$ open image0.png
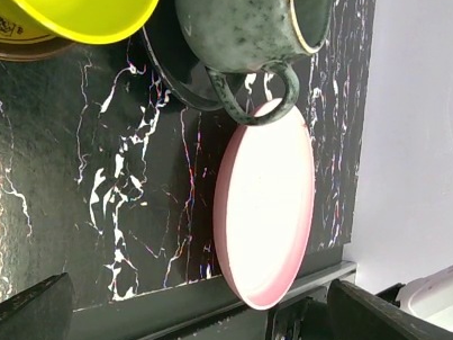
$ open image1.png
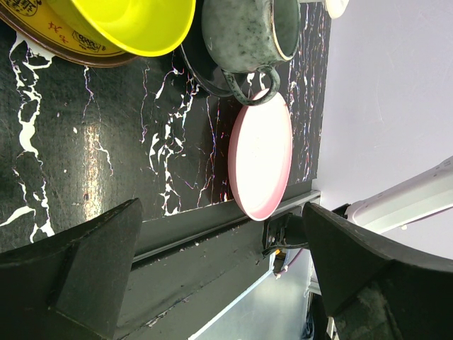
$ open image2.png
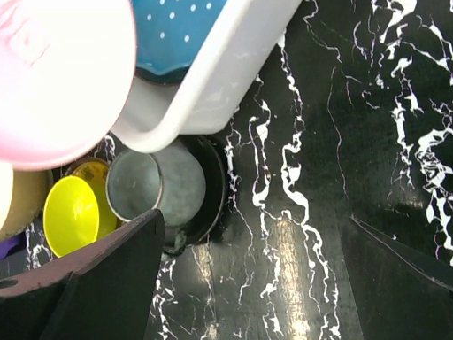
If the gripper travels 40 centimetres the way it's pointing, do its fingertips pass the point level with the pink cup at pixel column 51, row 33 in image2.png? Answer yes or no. Yes.
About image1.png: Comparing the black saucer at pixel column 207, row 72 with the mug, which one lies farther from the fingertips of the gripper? black saucer
